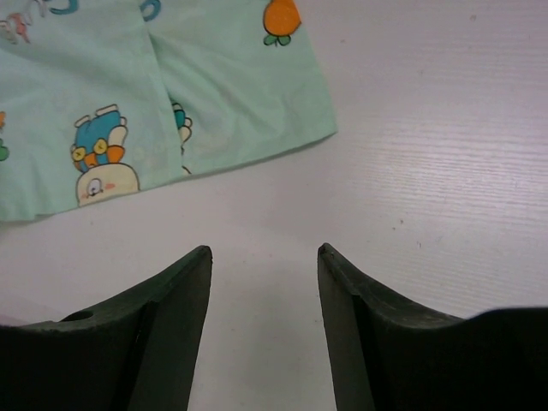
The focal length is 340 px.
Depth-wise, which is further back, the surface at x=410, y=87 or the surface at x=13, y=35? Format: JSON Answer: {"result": "surface at x=13, y=35"}
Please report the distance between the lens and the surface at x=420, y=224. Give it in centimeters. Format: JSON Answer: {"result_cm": 21.7}
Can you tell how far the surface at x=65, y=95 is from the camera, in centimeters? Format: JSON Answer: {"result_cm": 32.5}
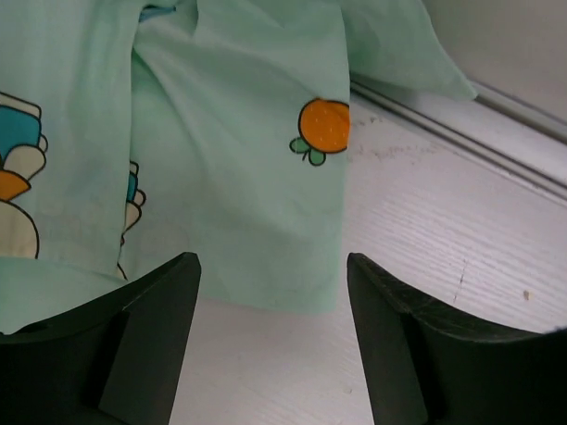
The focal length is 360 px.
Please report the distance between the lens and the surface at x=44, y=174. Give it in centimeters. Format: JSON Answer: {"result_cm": 21.2}
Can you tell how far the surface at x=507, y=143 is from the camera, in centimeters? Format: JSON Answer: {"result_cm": 20.1}
